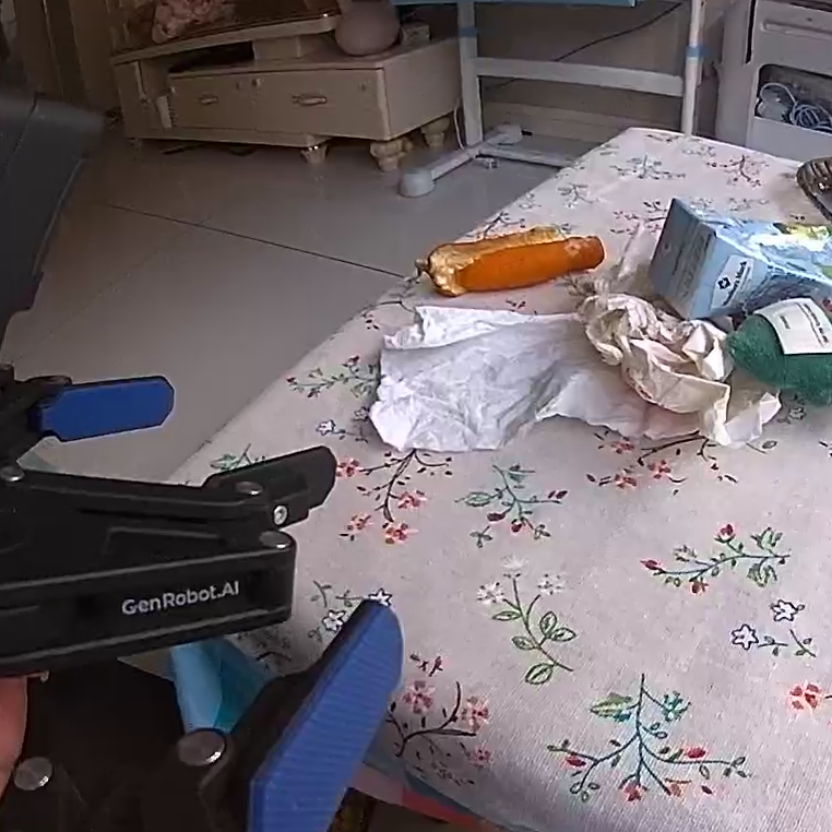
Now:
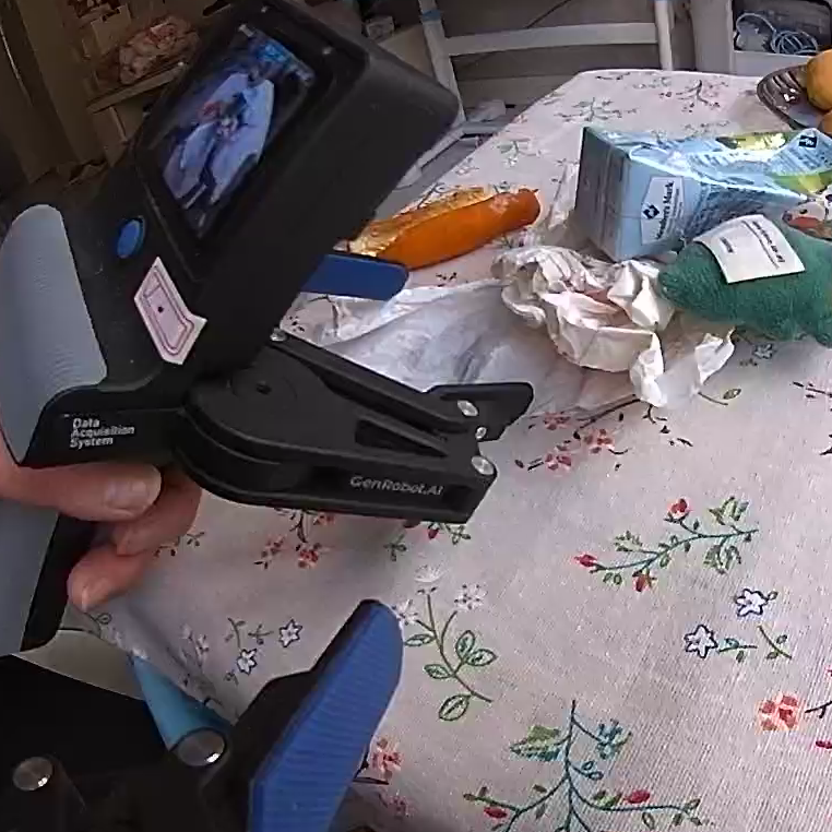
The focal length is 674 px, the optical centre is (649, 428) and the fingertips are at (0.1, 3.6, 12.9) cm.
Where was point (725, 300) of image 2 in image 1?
[780, 367]
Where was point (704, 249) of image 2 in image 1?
[766, 322]
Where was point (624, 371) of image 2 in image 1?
[694, 413]
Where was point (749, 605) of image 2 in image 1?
[783, 612]
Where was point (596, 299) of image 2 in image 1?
[671, 349]
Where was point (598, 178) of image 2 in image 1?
[682, 246]
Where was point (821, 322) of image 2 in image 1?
out of view
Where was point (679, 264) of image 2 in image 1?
[744, 331]
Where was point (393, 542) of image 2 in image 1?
[479, 531]
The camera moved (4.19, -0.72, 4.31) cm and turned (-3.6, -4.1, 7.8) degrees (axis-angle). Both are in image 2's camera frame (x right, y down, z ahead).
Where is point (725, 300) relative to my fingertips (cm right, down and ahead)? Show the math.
Same point in image 1: (780, 367)
Lens distortion: small
With the camera's turn undone = (780, 367) rotated by (3.6, 4.1, -7.8) degrees = (819, 302)
Disparity in x = 819 − 725 = 94 px
Pixels from centre = 819 − 649 = 170 px
Depth = (focal length × move right − pixels from centre × move ahead) / disparity = (674 × 4.19 − 170 × 4.31) / 94 = (2824.06 − 732.7) / 94 = 2091.36 / 94 = 22.2 cm
Right of the camera = (x − centre x) × depth / focal length = (725 − 649) × 22.2 / 674 = 2.5 cm
Down from the camera = (y − centre y) × depth / focal length = (300 − 428) × 22.2 / 674 = -4.2 cm
From the fingertips = (right, down, depth) − fingertips = (2.5, -4.2, 22.2) − (0.1, 3.6, 12.9) = (2.4, -7.8, 9.3) cm
Would the fingertips close on that exact spot? no
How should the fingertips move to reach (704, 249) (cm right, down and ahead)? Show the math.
Same point in image 1: (766, 322)
Lens distortion: small
With the camera's turn undone = (766, 322) rotated by (3.6, 4.1, -7.8) degrees = (799, 258)
Disparity in x = 799 − 704 = 95 px
Pixels from centre = 799 − 649 = 150 px
Depth = (focal length × move right − pixels from centre × move ahead) / disparity = (674 × 4.19 − 150 × 4.31) / 95 = (2824.06 − 646.5) / 95 = 2177.56 / 95 = 22.9 cm
Right of the camera ≈ 1.9 cm
Down from the camera ≈ -6.2 cm
From the fingertips = (right, down, depth) − fingertips = (1.9, -6.2, 22.9) − (0.1, 3.6, 12.9) = (1.8, -9.8, 10.0) cm
Would the fingertips close on that exact spot? no
